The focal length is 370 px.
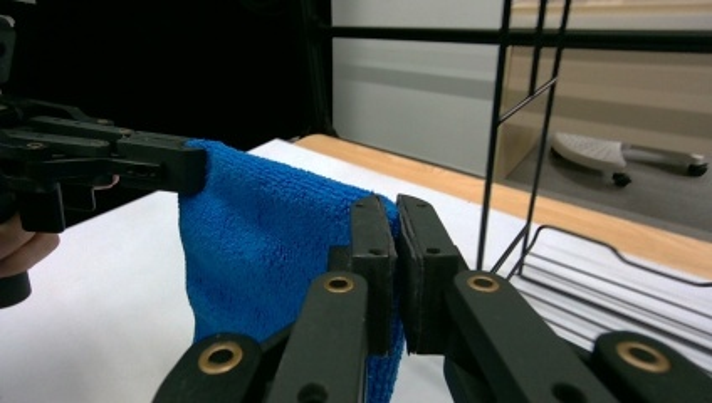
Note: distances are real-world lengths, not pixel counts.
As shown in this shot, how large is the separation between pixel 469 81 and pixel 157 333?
4.712 ft

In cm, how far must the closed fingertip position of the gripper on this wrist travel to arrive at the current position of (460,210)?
37.2

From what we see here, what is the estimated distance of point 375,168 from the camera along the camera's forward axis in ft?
2.041

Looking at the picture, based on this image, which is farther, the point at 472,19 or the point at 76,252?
the point at 472,19

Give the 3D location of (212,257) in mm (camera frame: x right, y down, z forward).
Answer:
(-72, 29, 184)

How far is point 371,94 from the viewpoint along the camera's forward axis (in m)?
1.813

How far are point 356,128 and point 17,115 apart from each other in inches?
72.56

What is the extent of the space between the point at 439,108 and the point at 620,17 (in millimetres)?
697

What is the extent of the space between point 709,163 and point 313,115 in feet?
5.821

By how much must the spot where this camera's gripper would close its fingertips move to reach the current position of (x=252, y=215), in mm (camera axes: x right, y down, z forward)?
(-56, 0, 54)

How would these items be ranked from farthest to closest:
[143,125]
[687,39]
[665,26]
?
1. [143,125]
2. [665,26]
3. [687,39]

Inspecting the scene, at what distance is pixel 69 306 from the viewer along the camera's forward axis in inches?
14.57

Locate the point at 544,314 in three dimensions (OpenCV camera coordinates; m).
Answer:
(0.166, 0.099, 0.317)

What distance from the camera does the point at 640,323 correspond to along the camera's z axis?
30.0 cm

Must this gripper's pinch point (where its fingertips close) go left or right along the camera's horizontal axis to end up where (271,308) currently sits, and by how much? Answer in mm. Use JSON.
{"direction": "left", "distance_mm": 47}

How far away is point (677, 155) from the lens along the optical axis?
1.707 m

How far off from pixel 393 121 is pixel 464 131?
37.0 cm

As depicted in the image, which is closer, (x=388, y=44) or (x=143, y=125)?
(x=143, y=125)

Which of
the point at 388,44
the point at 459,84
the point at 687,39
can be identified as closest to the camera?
the point at 687,39

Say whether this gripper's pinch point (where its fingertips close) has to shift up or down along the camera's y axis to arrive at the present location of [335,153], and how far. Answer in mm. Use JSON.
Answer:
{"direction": "up", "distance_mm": 95}

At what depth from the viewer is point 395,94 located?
1725 mm

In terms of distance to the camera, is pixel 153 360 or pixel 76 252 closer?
pixel 153 360

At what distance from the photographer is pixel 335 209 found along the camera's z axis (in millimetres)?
122

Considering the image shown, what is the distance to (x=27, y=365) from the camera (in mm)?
314

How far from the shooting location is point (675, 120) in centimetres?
112.0

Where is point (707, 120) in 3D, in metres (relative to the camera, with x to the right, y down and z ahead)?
(1.040, -0.239, 1.071)

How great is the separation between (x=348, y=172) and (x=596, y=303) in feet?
1.204
